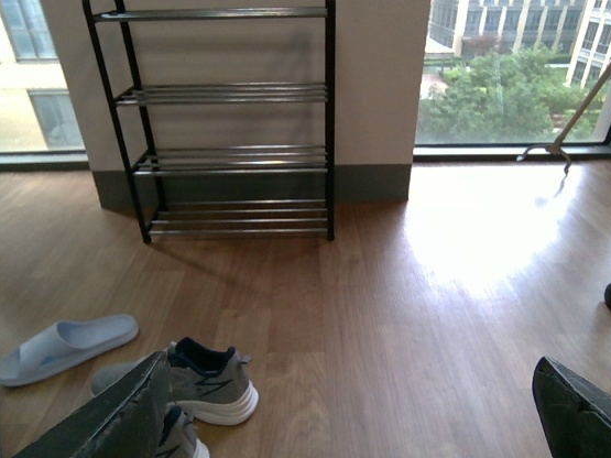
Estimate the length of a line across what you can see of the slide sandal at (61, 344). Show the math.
Physical size ≈ 9.1 cm
Opposite edges: (53, 325), (72, 367)
Apparent size = √((72 − 53)² + (367 − 325)²) = 46 px
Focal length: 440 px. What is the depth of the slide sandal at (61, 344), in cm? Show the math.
Depth = focal length × physical size / apparent size = 440 × 9.1 / 46 = 87.0 cm
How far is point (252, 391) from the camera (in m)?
0.718
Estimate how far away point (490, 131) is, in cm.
185.0
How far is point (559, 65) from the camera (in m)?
1.720
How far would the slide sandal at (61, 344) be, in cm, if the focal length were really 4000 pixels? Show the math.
Depth = focal length × physical size / apparent size = 4000 × 9.1 / 46 = 791.3 cm
